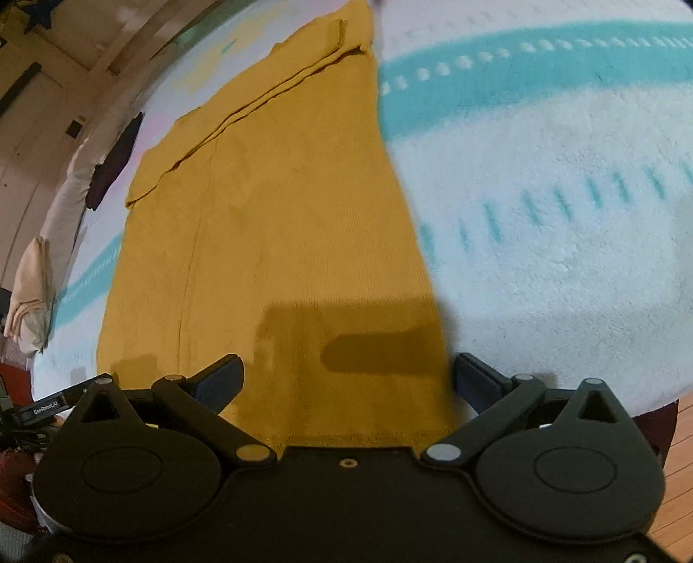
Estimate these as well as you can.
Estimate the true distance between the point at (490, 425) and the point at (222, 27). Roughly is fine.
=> about 101 cm
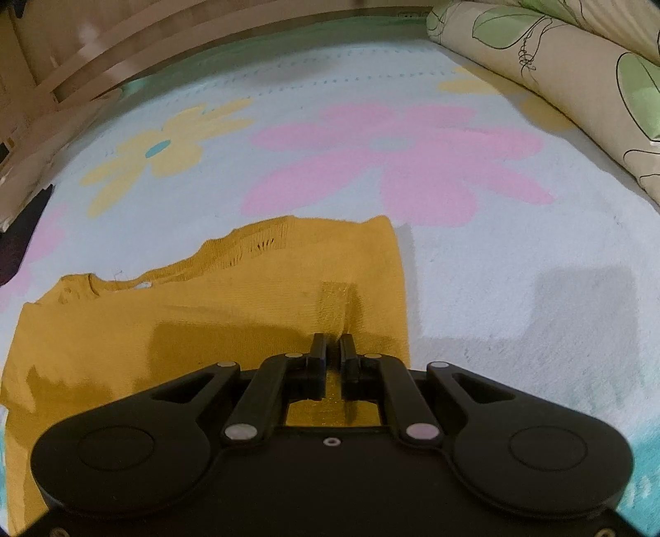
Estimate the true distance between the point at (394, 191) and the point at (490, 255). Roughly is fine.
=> about 9 cm
